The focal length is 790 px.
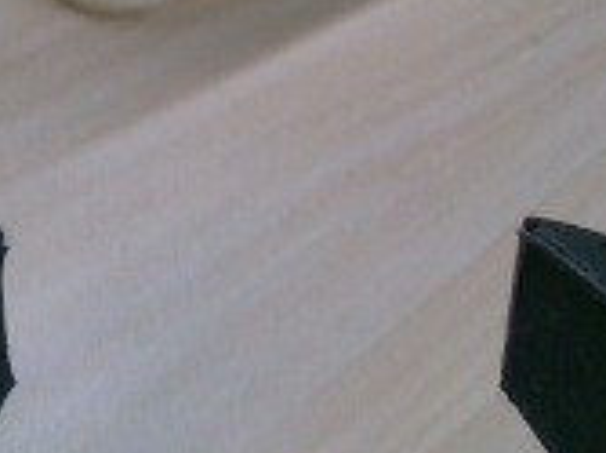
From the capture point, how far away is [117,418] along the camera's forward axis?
161 mm

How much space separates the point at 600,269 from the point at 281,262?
0.11 metres

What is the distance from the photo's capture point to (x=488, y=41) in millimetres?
279

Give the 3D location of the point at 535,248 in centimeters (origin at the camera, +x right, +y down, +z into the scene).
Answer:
(2.7, 0.3, 9.8)

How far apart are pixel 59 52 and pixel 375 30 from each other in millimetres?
105

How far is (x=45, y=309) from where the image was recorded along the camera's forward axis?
0.17 metres

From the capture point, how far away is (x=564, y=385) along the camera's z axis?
94 millimetres

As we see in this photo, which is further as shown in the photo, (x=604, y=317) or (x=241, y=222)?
(x=241, y=222)

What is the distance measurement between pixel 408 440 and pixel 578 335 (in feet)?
0.33

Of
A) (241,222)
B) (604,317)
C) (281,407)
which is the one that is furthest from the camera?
(241,222)

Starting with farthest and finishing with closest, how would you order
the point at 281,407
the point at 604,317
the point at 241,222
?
the point at 241,222 > the point at 281,407 > the point at 604,317

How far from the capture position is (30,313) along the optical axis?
167mm

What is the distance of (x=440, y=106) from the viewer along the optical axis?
251 mm

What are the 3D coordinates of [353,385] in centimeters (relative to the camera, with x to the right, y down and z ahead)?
(1.1, 3.7, 18.6)

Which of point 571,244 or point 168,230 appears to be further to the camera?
point 168,230

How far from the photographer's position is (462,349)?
20.3cm

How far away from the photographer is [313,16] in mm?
255

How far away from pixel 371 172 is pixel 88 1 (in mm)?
93

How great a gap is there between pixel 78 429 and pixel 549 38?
0.713 ft

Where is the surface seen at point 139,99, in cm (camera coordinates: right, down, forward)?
(-4.5, -3.5, 21.1)

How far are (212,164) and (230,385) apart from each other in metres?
0.06

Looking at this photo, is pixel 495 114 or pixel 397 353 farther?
pixel 495 114

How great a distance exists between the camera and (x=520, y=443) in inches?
7.63
